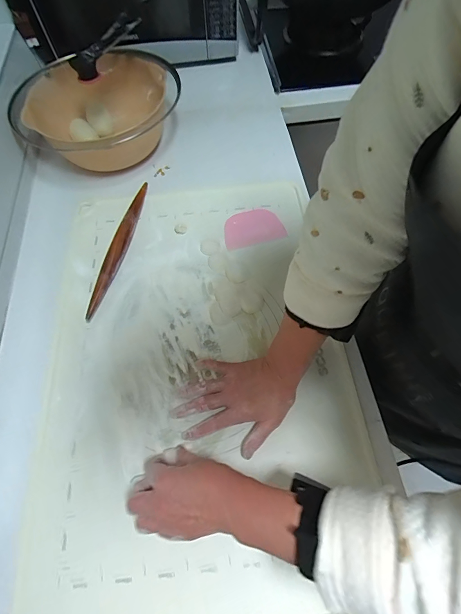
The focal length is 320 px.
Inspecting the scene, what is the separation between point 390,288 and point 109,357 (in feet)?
1.305

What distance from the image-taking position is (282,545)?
30.0 cm

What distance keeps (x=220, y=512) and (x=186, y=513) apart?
3.8 centimetres

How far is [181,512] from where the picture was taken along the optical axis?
342 millimetres

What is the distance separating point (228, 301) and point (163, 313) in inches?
4.27

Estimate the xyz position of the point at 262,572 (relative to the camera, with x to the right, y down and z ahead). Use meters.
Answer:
(0.037, 0.303, 0.395)

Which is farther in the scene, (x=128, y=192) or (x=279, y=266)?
(x=128, y=192)

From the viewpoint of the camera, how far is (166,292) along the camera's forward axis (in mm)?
545

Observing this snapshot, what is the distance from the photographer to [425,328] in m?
0.323

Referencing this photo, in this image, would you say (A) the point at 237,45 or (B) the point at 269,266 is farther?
(A) the point at 237,45

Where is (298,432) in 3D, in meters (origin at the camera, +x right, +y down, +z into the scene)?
(0.093, 0.170, 0.459)

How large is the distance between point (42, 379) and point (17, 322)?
9.9 cm

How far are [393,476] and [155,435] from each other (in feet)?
1.017

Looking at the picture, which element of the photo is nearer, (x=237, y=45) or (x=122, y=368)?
(x=122, y=368)

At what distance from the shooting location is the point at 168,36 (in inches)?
27.91

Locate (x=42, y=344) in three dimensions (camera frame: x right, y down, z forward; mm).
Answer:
(-283, 56, 488)

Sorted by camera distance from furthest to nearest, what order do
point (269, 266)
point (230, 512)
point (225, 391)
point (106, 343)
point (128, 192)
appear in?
point (128, 192) → point (269, 266) → point (106, 343) → point (225, 391) → point (230, 512)

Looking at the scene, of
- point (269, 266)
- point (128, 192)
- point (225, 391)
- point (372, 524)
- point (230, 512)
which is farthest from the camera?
point (128, 192)

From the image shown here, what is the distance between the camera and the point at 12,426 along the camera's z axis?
1.520 ft

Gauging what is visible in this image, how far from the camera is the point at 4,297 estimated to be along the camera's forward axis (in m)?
0.496

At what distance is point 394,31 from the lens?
0.662 feet

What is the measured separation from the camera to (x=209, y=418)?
0.457 metres

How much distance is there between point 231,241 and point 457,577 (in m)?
0.489
